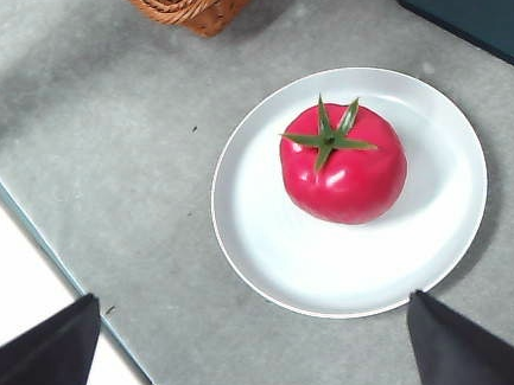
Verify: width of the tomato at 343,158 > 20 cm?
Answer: no
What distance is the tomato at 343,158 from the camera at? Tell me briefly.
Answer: The z-distance from the camera to the tomato at 343,158 is 0.318 m.
